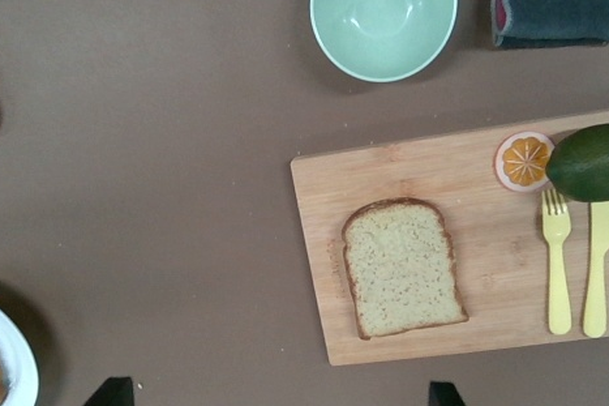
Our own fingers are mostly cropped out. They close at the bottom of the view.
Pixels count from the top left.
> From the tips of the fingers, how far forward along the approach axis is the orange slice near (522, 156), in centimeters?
Approx. 31.7 centimeters.
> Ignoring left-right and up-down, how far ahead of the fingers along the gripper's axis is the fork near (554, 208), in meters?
Approx. 0.320 meters.
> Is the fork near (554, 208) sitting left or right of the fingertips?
Right.
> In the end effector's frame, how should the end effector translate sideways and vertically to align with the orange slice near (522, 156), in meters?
Right: 0.205 meters, then up: 0.074 meters.
